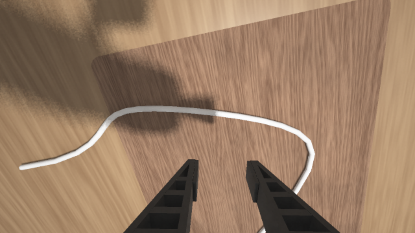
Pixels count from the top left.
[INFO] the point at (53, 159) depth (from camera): 7 inches
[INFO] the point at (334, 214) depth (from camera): 9 inches
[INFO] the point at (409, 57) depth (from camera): 6 inches
